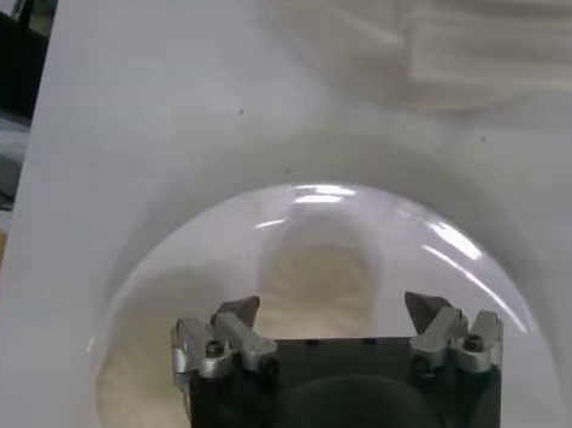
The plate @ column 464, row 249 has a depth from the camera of 10.2 inches.
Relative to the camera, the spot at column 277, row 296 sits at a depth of 10.9 inches.
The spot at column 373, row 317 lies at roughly 10.7 inches from the camera.
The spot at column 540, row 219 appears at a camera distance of 11.0 inches.
